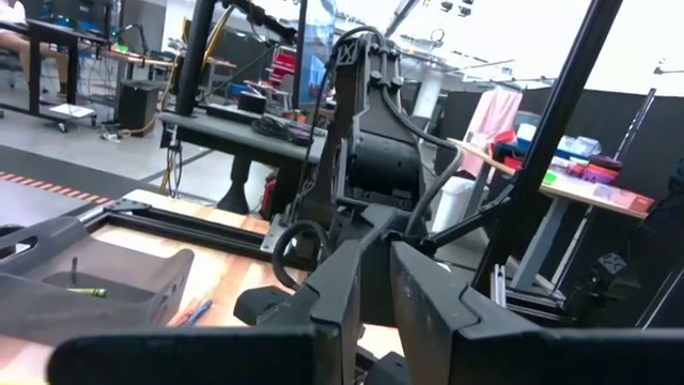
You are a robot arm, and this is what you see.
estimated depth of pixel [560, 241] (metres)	2.7
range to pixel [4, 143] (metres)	2.8
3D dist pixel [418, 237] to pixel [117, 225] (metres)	0.6
